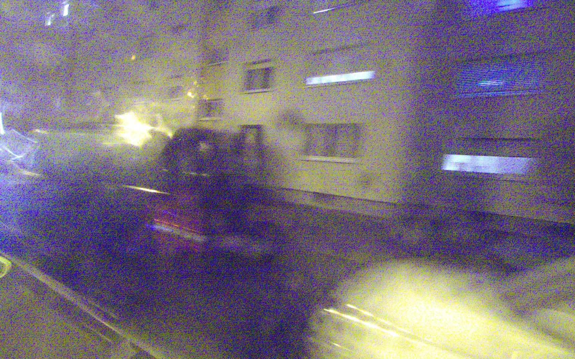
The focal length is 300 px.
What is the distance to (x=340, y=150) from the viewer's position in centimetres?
1152

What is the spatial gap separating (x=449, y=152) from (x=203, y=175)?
11.0 metres

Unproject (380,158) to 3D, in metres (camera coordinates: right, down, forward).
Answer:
(3.08, -0.95, 9.91)

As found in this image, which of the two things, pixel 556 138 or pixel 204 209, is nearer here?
pixel 204 209

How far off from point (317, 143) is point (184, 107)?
8.66 meters

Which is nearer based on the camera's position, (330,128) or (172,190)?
(172,190)

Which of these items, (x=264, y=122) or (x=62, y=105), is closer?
(x=264, y=122)

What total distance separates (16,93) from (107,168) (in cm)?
3789

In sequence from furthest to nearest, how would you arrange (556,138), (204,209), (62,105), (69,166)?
1. (62,105)
2. (556,138)
3. (69,166)
4. (204,209)

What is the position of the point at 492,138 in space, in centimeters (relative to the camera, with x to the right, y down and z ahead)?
(718, -167, 1039)

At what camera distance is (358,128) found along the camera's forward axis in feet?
36.6

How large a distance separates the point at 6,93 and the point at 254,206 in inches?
1525

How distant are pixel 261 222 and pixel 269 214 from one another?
0.41ft

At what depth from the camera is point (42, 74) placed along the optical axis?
30.2 metres

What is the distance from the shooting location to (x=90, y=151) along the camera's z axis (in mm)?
2983

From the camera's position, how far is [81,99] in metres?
24.1

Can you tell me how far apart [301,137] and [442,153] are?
5357 mm

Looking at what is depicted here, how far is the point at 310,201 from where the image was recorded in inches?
453

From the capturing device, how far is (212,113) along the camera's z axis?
16673mm

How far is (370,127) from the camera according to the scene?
10.2 meters

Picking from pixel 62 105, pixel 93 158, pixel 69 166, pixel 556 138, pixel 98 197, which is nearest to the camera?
pixel 98 197

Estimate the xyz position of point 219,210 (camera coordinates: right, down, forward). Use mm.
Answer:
(-613, 197, 2608)

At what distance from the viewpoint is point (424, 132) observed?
11534 mm
